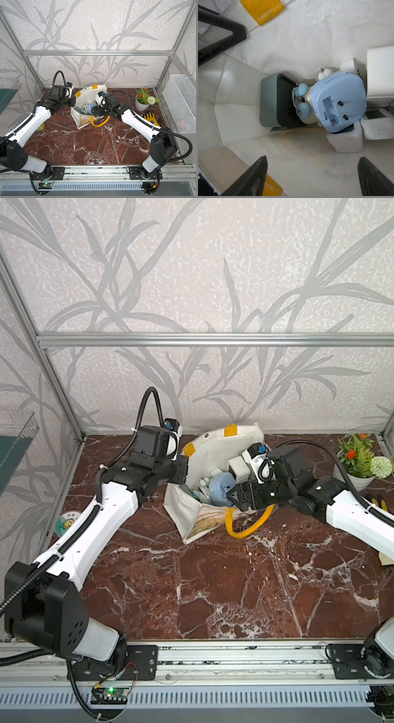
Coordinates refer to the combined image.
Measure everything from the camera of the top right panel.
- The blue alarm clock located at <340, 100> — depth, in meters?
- 0.167 meters
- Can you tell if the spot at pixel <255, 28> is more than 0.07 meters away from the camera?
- yes
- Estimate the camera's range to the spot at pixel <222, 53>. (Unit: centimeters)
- 17.1 centimeters
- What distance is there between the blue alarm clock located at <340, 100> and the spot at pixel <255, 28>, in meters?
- 0.153 meters
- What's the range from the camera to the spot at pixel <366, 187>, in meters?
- 0.075 meters
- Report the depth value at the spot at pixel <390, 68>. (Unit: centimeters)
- 11.9 centimeters
